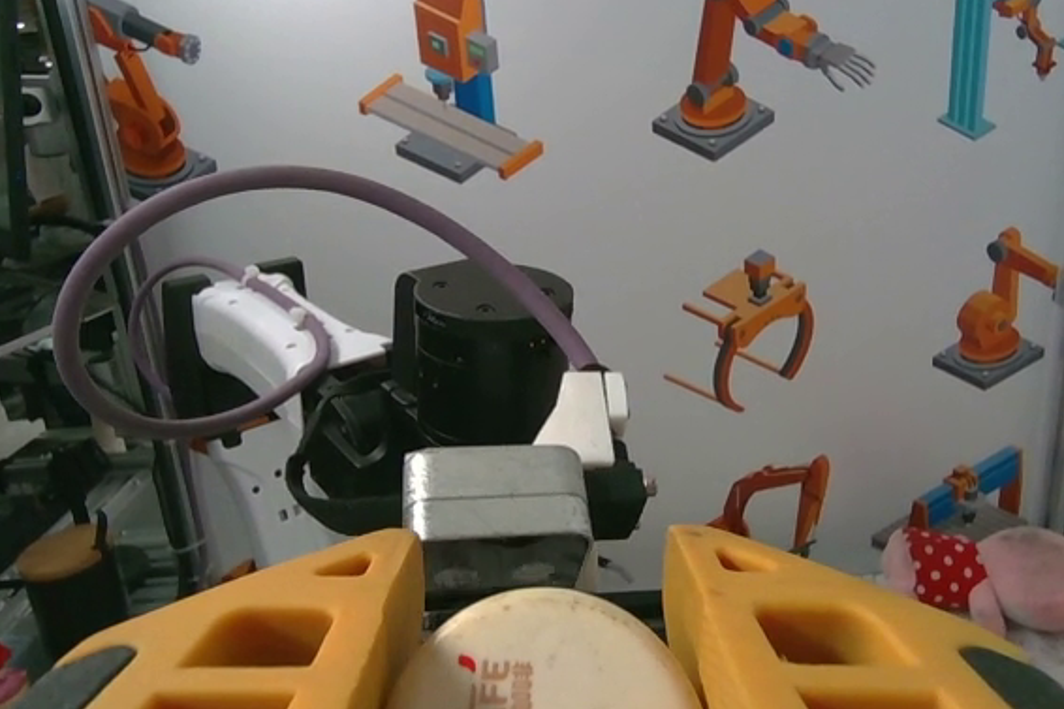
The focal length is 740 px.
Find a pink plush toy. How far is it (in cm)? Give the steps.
Pixel: (1036, 578)
Endpoints: (1006, 529), (1008, 617)
Apparent size = √((1008 − 1006)² + (617 − 529)²) = 88 px
Physical size ≈ 8.5 cm
Distance from the camera = focal length × physical size ÷ apparent size = 740 × 8.5 ÷ 88 = 71.5 cm
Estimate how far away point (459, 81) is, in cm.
74.0
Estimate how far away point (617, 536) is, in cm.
19.1
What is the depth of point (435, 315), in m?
0.25
